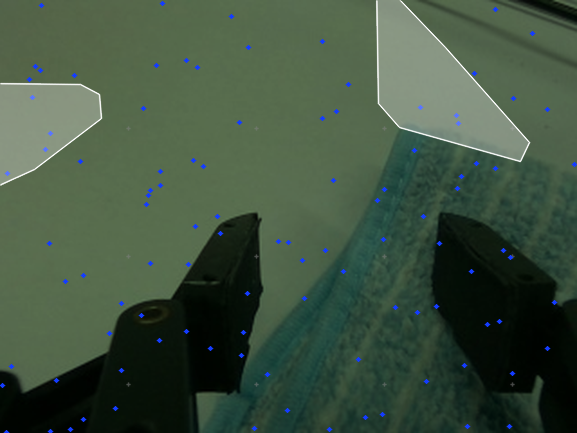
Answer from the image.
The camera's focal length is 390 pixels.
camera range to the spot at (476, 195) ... 10 cm
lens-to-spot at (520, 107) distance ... 15 cm
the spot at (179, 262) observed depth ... 14 cm
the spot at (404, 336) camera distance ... 9 cm
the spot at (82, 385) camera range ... 6 cm
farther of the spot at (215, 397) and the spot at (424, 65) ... the spot at (424, 65)
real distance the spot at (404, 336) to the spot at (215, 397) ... 6 cm
